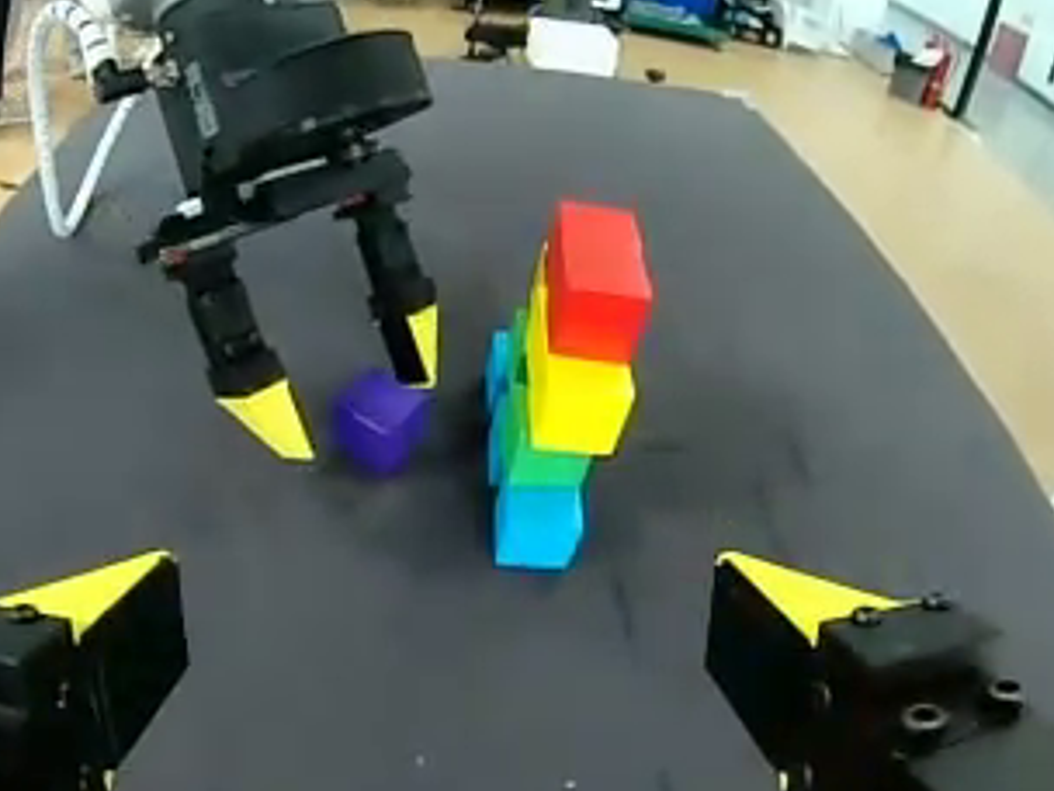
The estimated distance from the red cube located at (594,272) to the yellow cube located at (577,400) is 44 mm.
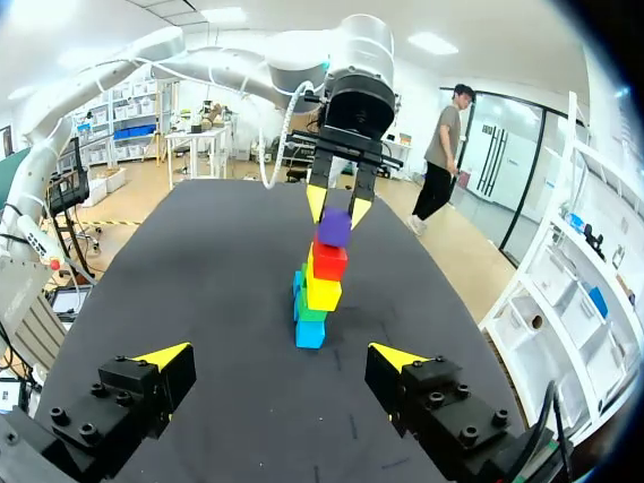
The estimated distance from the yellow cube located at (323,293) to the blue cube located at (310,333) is 59 mm.
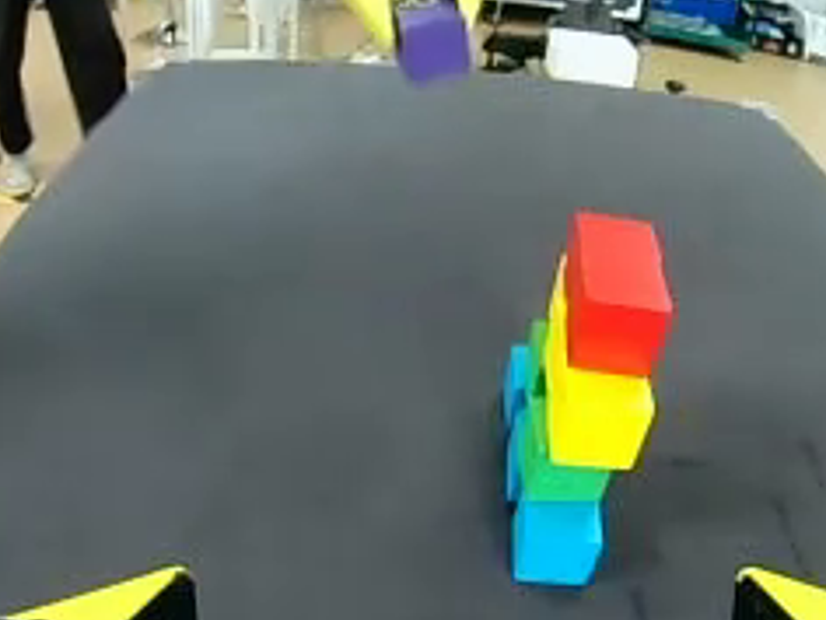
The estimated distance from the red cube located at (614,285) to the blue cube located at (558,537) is 100 mm.
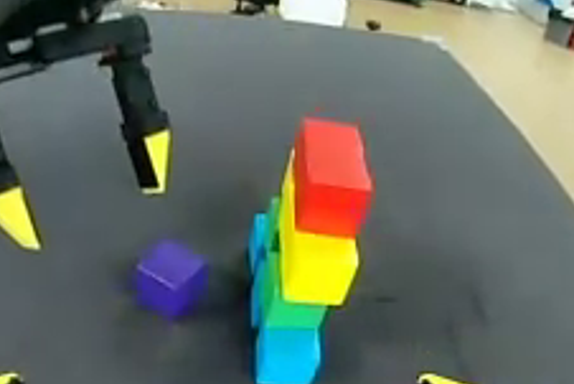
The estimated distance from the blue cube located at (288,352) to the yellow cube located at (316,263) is 60 mm.
